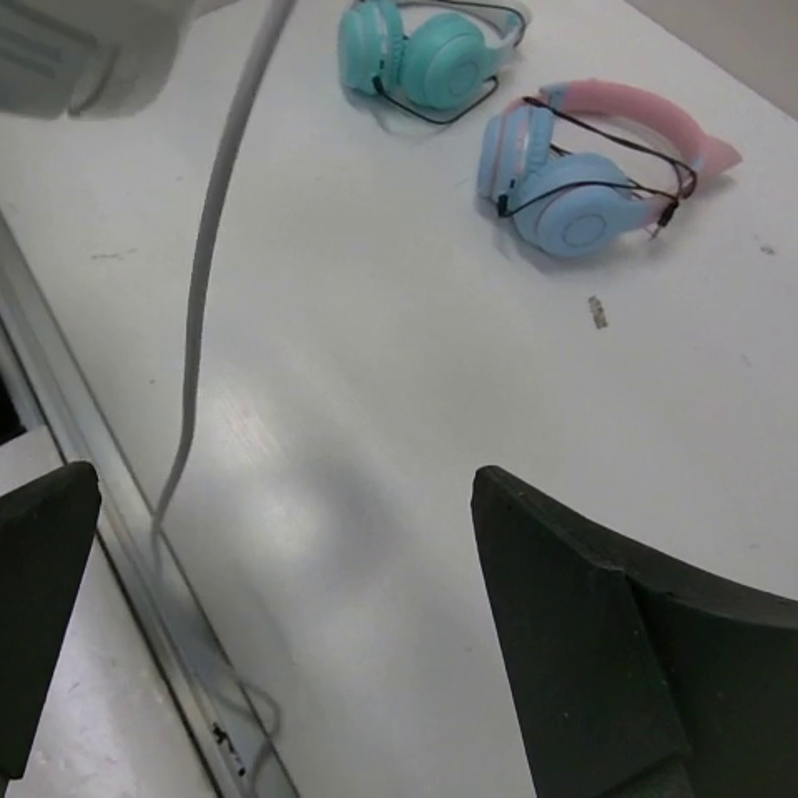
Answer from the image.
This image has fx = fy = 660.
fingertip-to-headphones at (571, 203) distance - 44.0 cm
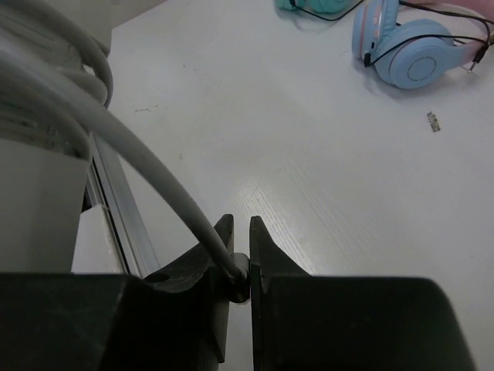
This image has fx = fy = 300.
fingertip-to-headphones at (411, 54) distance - 33.1 cm
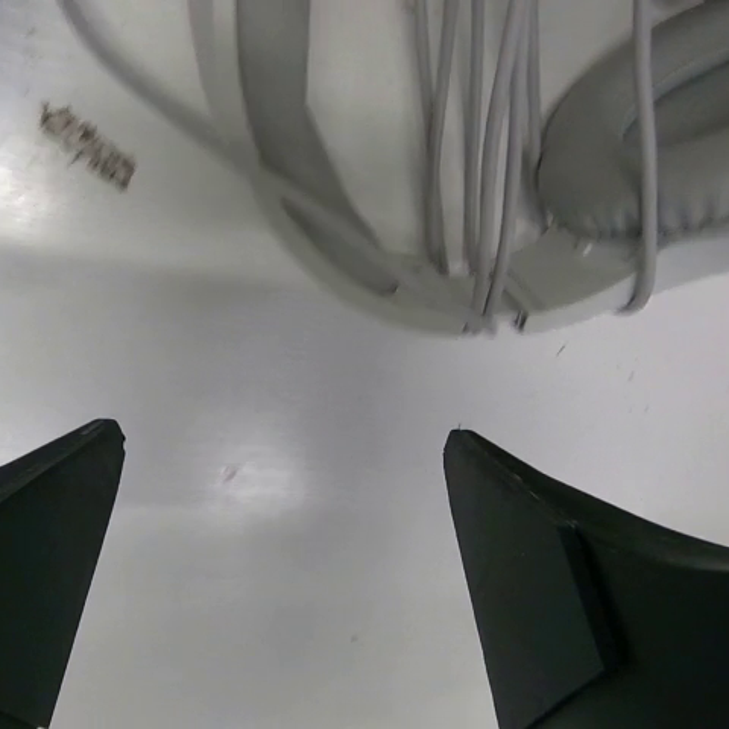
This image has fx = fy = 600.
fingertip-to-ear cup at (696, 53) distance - 21.6 cm
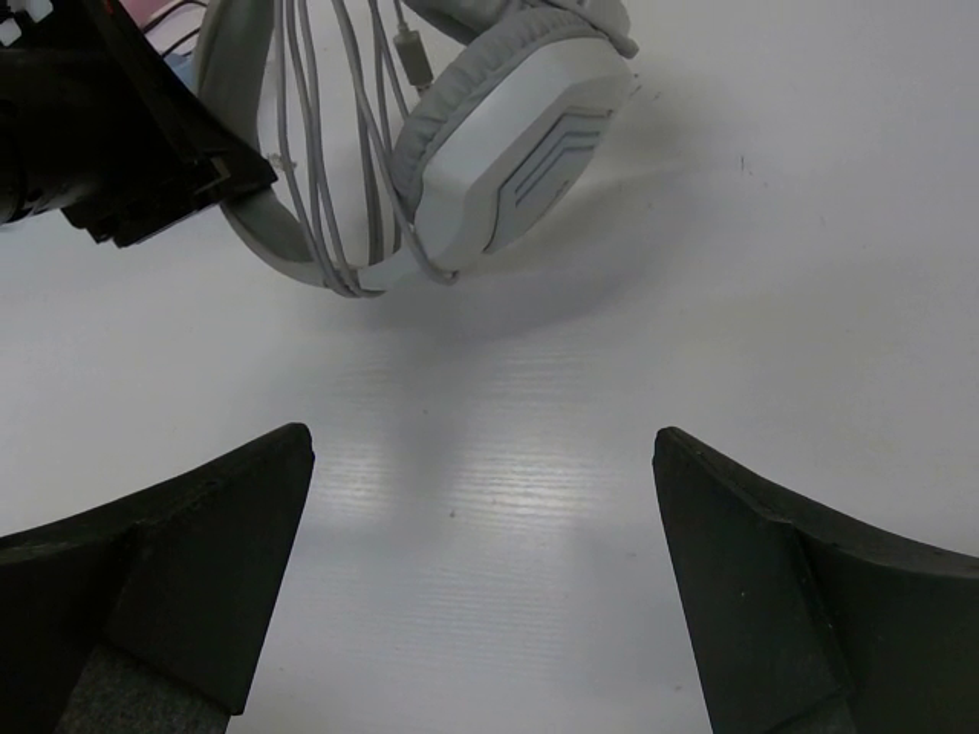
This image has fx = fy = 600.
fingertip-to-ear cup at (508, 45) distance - 15.6 cm
